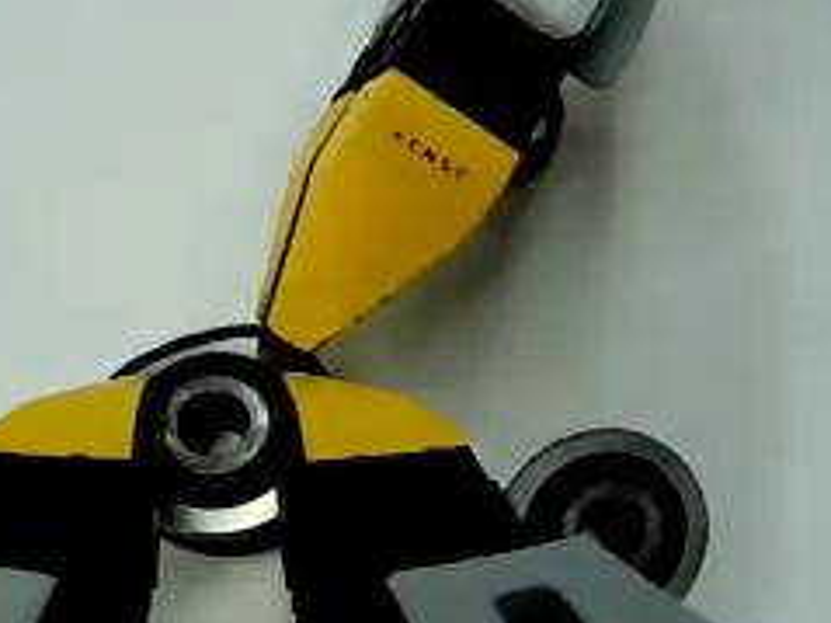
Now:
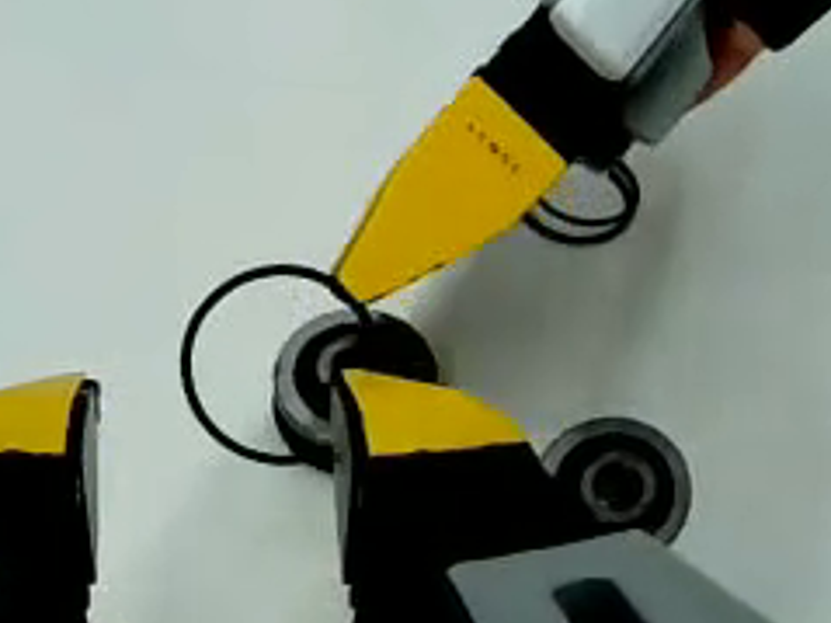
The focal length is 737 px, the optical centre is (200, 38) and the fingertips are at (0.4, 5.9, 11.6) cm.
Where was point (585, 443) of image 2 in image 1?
[566, 469]
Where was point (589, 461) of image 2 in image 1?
[573, 493]
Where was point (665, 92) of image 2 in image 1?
[616, 31]
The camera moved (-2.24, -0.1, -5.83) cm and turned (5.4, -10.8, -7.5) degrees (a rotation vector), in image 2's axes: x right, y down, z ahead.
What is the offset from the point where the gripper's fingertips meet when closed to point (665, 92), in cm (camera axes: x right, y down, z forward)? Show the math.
Same point in image 1: (616, 31)
Lens distortion: too large to triangulate
Depth by eye ≈ 13.9 cm
Right of the camera ≈ 10.3 cm
Down from the camera ≈ 1.2 cm
Offset = (right, down, depth) - fingertips = (10.3, 1.2, 13.9) - (0.4, 5.9, 11.6) = (9.9, -4.7, 2.3) cm
If I closed now, would that point be between the fingertips? no
